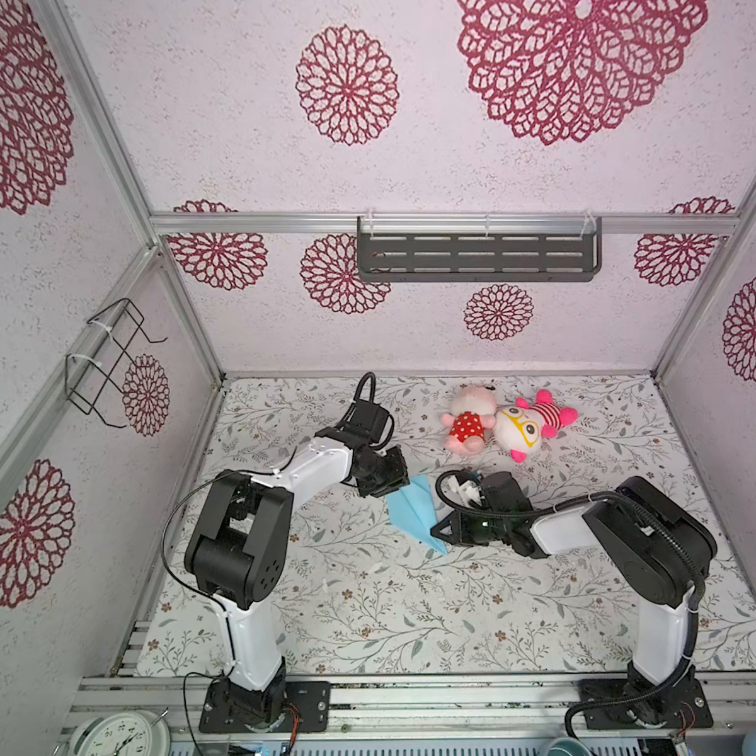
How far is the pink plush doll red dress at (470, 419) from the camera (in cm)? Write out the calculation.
Edges: (449, 409), (490, 429)
Real size ≈ 10.9 cm
Size in pixels = √((490 - 449)² + (429 - 409)²) = 46 px
Focal length ≈ 470 px
Distance = focal length · real size / size in pixels = 470 · 10.9 / 46 = 111.4 cm
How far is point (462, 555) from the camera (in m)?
0.923
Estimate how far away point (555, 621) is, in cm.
84.5
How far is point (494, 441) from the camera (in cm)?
107.2
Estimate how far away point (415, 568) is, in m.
0.908
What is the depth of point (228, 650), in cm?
59.7
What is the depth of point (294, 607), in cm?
86.3
